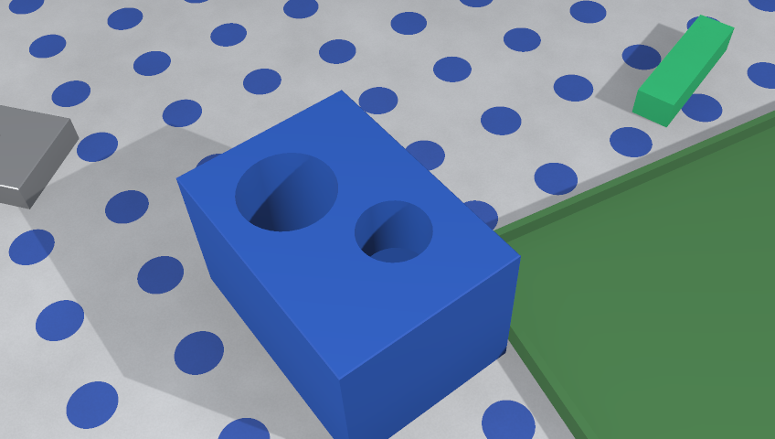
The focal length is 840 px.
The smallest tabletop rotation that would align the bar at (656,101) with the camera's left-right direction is 52°.
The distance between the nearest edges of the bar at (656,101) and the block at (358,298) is 15.0 centimetres.
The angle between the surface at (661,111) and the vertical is 0°.
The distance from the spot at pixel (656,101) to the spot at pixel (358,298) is 22.1 centimetres.
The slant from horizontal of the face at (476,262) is 0°.
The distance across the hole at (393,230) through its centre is 2.9 centimetres.
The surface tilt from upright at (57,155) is 0°.
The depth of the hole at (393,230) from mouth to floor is 3.0 centimetres.
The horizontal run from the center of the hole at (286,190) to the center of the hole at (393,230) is 4.6 centimetres.
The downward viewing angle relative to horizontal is 52°.
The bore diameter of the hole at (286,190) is 4.0 centimetres.
